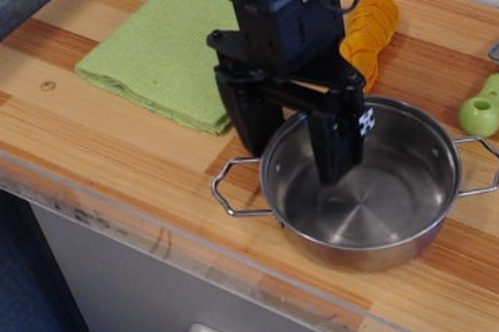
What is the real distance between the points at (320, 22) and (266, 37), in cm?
3.0
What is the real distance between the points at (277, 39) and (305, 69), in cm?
2.0
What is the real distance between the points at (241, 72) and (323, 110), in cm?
6.7
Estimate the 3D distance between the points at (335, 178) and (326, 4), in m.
0.09
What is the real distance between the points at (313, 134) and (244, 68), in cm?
6.1
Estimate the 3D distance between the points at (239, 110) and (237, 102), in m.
0.005
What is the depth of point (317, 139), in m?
0.41
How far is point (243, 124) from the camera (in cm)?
44.6
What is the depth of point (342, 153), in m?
0.42
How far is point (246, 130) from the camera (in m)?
0.45
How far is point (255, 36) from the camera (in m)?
0.40
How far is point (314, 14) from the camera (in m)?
0.41
